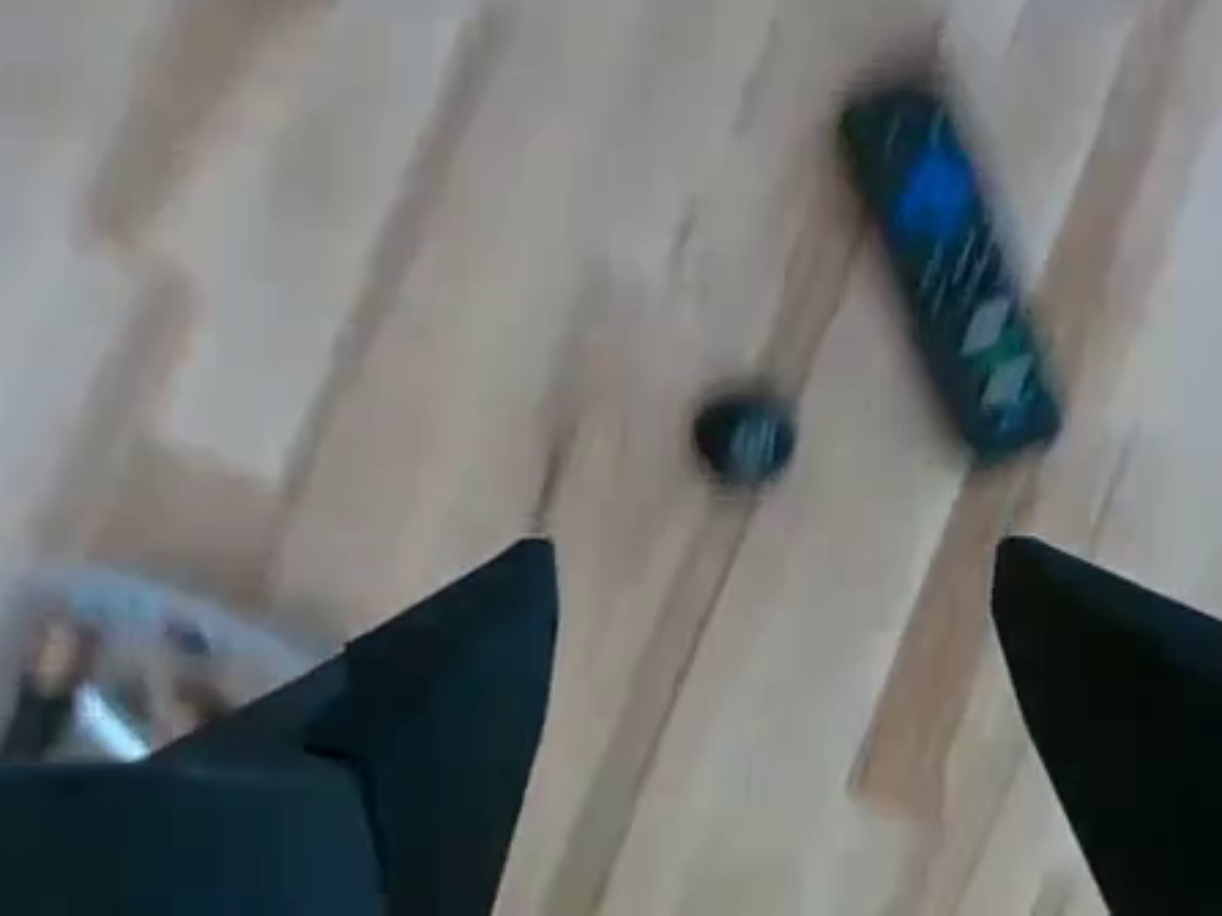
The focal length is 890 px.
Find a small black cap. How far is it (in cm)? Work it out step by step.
Position in the image: (742, 438)
Edge pixels: (695, 440), (794, 440)
Span in pixels = 794 - 695 = 99 px
Real span ~ 3.3 cm
Depth = focal length * real span / span in pixels = 890 * 3.3 / 99 = 29.7 cm
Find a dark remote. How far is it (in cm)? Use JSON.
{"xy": [949, 272], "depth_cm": 30.2}
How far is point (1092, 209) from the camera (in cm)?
33.2
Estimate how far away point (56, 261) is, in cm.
26.3
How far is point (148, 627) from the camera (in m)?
0.259
